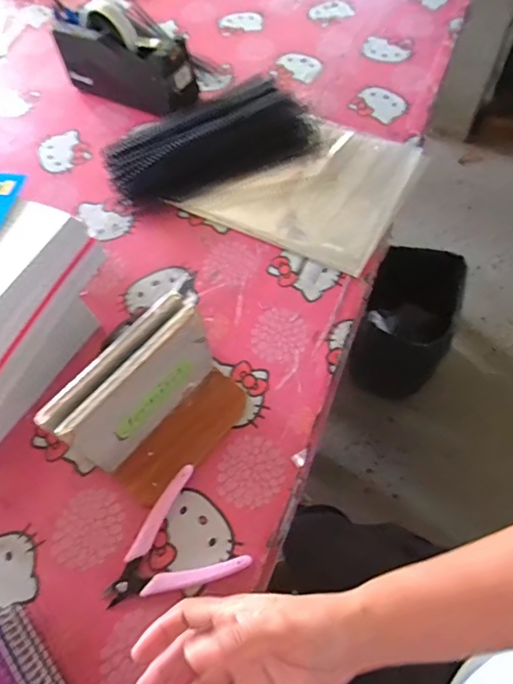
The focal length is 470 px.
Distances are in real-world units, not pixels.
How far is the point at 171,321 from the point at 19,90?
0.62 m

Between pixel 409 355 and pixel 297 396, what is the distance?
74.5 cm

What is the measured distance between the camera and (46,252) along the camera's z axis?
0.45m

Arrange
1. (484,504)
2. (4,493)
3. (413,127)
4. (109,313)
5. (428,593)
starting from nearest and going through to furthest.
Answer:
(428,593), (4,493), (109,313), (413,127), (484,504)

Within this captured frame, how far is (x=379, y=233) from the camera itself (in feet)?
1.92

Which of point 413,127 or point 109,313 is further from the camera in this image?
point 413,127

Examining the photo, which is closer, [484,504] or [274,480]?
[274,480]

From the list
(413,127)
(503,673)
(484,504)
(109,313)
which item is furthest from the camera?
(484,504)

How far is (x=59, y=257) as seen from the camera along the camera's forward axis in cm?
45.8

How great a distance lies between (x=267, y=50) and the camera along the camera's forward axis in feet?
2.54

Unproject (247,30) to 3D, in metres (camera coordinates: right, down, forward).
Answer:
(-0.015, -0.529, 0.799)

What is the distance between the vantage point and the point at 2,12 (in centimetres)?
90.0

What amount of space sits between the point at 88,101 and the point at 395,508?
1140 mm

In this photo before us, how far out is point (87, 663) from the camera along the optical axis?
1.246 feet

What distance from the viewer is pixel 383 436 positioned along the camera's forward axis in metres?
1.31

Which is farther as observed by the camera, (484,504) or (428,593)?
(484,504)

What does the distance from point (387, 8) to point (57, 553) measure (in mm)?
969

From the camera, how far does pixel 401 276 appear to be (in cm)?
131.4

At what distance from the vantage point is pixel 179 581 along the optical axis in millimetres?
403

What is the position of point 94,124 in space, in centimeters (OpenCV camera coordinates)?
(-24.3, -32.6, 70.3)

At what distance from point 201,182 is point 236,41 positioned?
1.097ft

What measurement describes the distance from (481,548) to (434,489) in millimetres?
990

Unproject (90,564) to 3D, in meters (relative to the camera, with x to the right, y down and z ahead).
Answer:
(-0.146, 0.195, 0.417)
